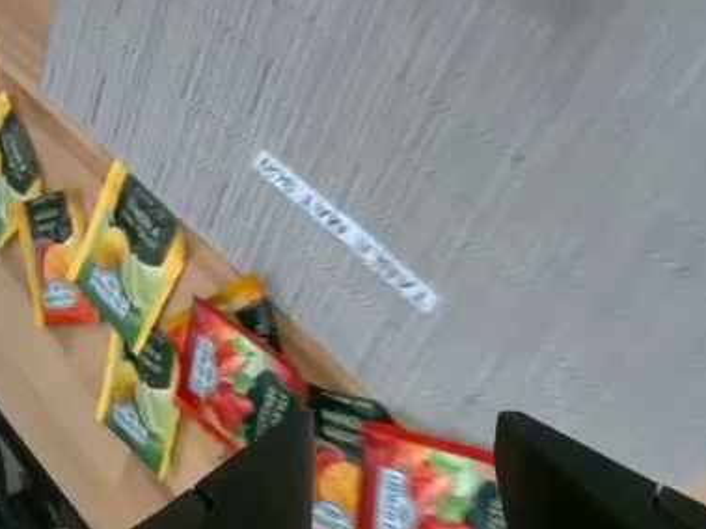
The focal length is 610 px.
If the gripper is at the image centre, which way, left or right, must it move in the image to get away from the yellow mango packet near [136, 410]? right
If the image is split into two equal columns numbered 0 and 1 from the left, which holds the yellow mango packet near [136, 410], column 1 or column 0? column 0
